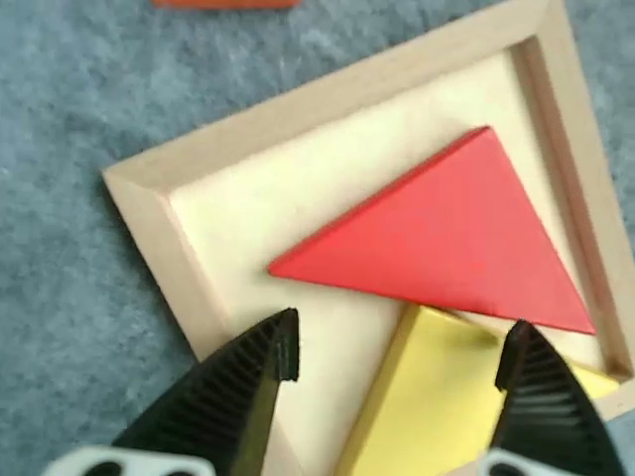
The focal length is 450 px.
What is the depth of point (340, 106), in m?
0.114
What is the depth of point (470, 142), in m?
0.114
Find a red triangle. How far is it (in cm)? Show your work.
Position in the image: (446, 228)
Edge pixels: (430, 305), (460, 138)
Size in pixels = √((460 − 430)² + (305 − 138)²) = 170 px
True size ≈ 4.5 cm
Depth = focal length × true size ÷ size in pixels = 450 × 4.5 ÷ 170 = 11.9 cm
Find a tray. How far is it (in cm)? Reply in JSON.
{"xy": [150, 189], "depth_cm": 10.7}
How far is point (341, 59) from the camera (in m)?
0.117
